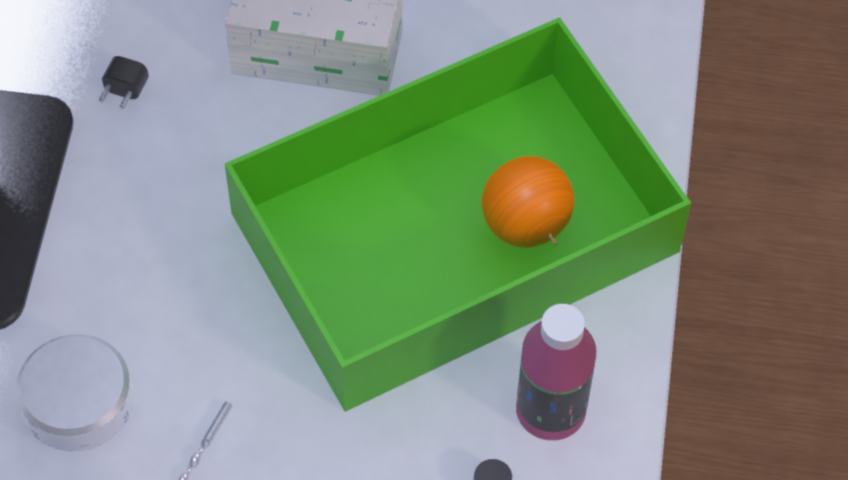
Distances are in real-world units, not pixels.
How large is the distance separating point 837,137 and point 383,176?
104.3cm

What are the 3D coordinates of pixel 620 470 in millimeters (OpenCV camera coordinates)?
(147, 173, 1527)

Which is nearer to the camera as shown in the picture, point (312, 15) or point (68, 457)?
point (68, 457)

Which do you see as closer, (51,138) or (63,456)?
(63,456)

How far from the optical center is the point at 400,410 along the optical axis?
61.07 inches

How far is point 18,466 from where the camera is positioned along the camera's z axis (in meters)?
1.525

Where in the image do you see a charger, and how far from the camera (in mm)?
(124,79), 1674 mm

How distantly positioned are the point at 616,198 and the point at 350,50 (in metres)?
0.246

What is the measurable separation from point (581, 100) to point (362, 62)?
182mm

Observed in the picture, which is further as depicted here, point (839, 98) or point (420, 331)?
point (839, 98)

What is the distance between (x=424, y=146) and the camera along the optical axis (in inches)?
65.73

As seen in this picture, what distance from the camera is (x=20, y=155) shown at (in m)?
1.654

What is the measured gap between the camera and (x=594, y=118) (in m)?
1.661

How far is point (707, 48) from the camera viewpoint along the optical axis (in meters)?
2.606

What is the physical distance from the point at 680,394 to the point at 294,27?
888 millimetres

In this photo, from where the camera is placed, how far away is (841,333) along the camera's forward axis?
2398 millimetres

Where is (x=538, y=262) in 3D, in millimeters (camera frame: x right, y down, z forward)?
(91, 18, 1615)

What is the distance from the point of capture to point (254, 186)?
1.615 metres
